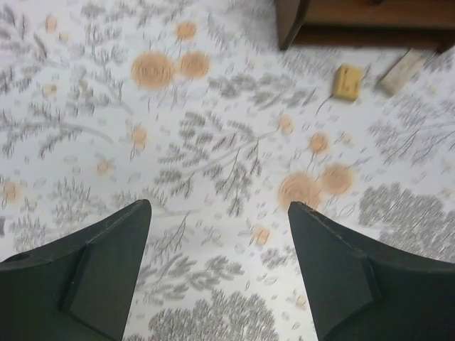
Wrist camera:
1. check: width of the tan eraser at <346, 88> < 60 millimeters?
Yep
